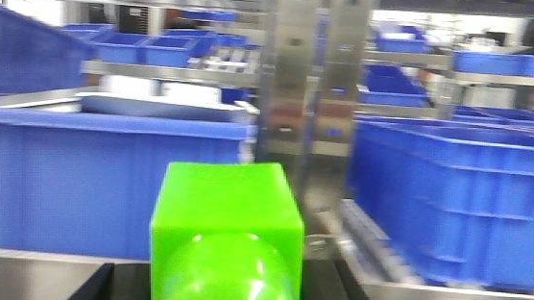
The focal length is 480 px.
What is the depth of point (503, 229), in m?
0.529
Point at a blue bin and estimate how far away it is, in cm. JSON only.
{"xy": [83, 179], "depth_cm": 49.2}
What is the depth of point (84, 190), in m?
0.495
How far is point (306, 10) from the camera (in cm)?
53.7
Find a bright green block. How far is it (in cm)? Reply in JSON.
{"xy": [227, 265], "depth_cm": 8.4}
